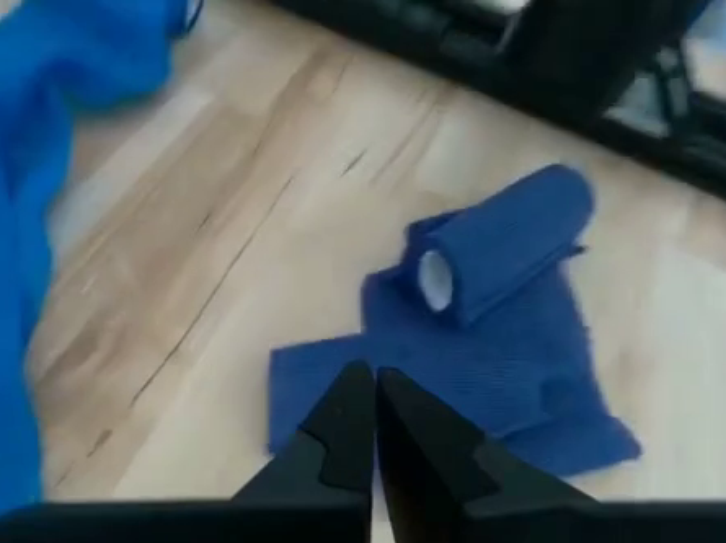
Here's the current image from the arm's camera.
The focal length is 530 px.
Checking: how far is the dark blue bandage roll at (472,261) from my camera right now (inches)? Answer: 8.2 inches
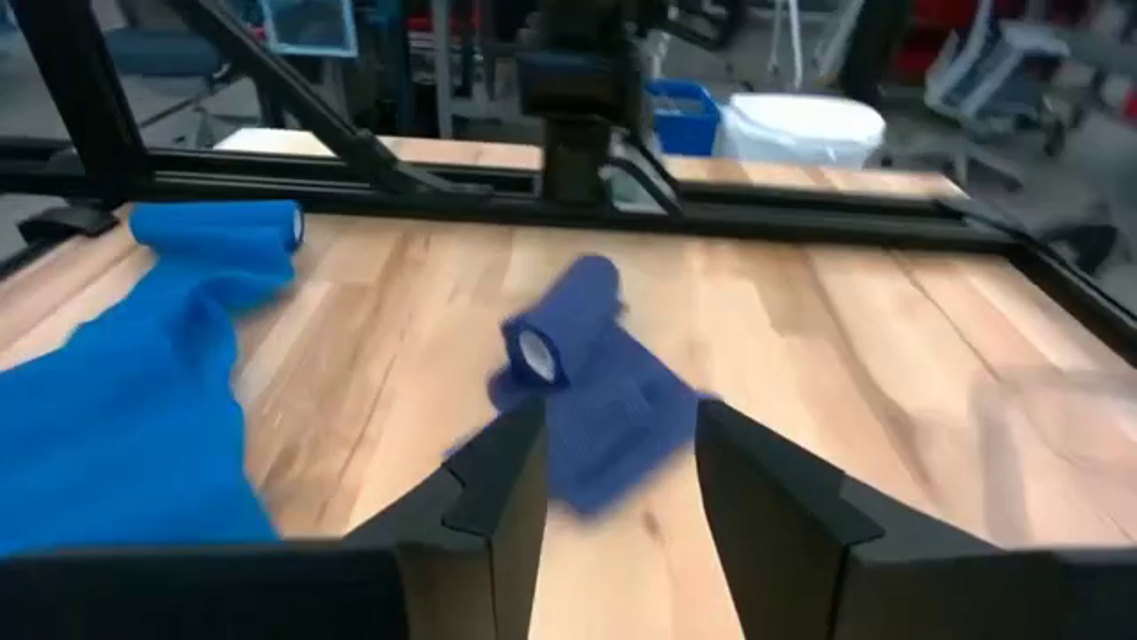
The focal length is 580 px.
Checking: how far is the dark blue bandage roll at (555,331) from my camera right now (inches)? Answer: 11.7 inches
